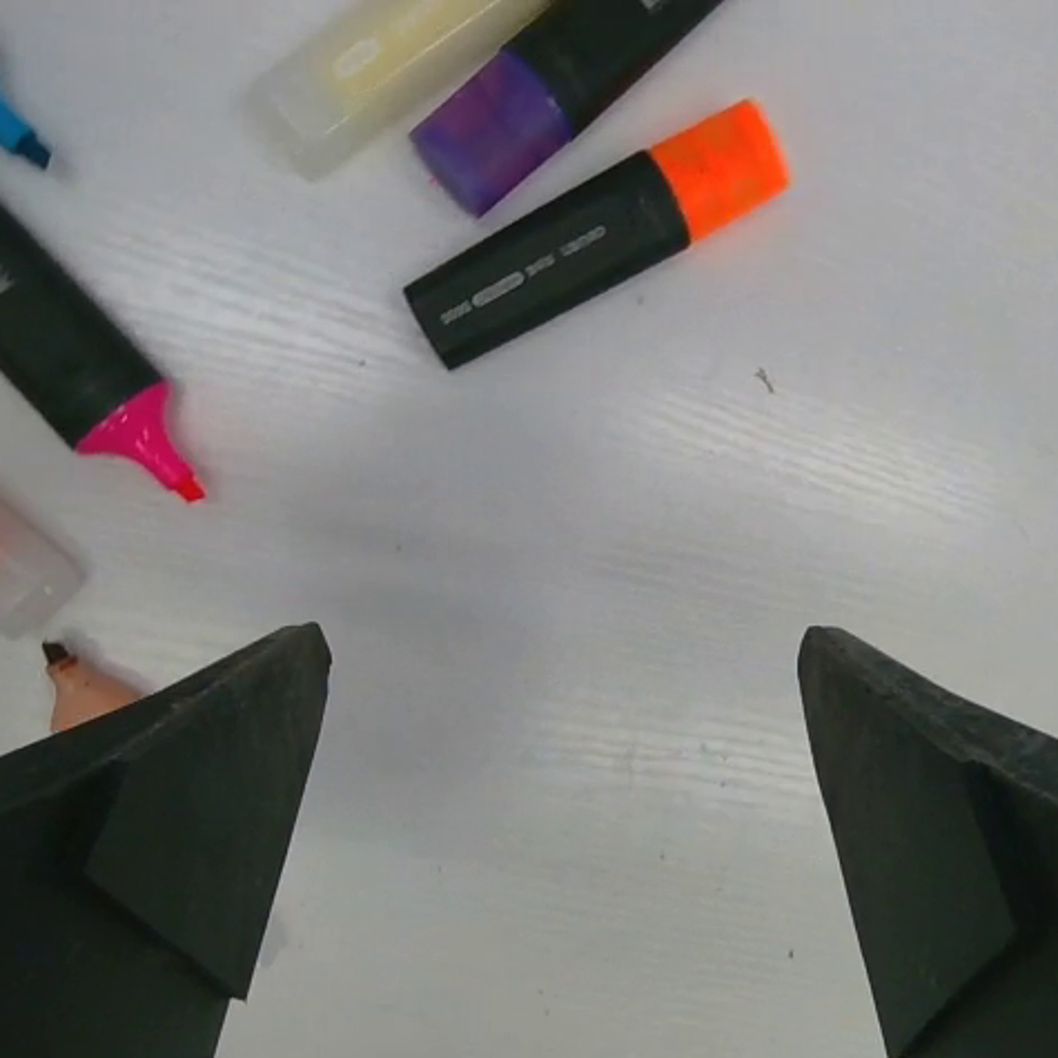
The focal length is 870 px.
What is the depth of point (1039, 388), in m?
0.27
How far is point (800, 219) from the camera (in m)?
0.24
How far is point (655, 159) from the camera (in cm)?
22.0
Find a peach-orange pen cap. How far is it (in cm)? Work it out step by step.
Location: (727, 165)
Endpoints: (675, 194), (776, 141)
Size in pixels = sqrt((776 - 675)^2 + (194 - 141)^2) = 114 px
Physical size: about 3.0 cm
Distance = focal length * physical size / size in pixels = 870 * 3.0 / 114 = 22.9 cm
